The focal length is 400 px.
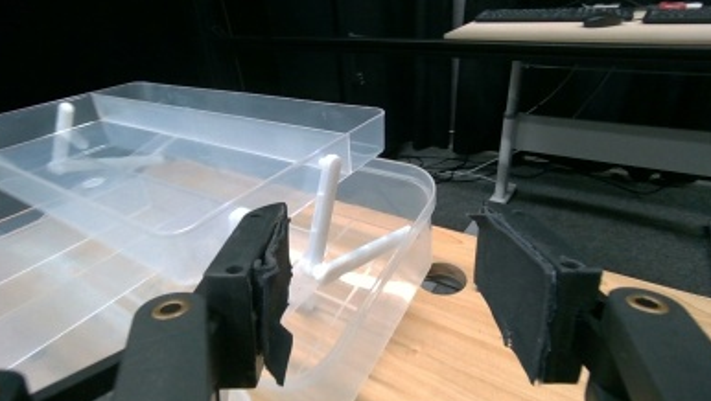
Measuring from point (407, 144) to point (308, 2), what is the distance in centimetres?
103.3

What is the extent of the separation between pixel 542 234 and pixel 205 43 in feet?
5.005

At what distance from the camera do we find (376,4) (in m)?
1.747

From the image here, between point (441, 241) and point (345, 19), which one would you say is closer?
point (441, 241)

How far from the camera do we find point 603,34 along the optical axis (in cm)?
99.6

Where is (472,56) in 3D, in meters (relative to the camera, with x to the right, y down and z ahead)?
(0.298, -0.368, 1.022)

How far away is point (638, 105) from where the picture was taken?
1667mm

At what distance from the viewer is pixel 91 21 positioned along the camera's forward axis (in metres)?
1.119

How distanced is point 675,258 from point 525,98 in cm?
82.5

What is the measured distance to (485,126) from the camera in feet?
6.816

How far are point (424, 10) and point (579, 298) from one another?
2.146 metres

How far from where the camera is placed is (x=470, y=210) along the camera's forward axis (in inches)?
67.16

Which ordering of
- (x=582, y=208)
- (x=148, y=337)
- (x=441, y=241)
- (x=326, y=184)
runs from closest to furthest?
(x=148, y=337) < (x=326, y=184) < (x=441, y=241) < (x=582, y=208)

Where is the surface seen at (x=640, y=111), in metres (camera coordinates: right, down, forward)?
(1.188, -0.373, 1.674)

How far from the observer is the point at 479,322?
1.153 feet

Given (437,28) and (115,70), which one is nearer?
(115,70)

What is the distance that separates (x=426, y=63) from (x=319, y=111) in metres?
1.964

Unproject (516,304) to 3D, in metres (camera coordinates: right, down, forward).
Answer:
(0.032, 0.021, 0.080)

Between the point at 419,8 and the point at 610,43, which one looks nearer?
the point at 610,43

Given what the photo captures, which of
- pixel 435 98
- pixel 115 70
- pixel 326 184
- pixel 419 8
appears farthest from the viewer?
pixel 435 98

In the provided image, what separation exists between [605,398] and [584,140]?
1655 mm

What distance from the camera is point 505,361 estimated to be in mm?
315

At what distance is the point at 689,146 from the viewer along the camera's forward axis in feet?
4.362
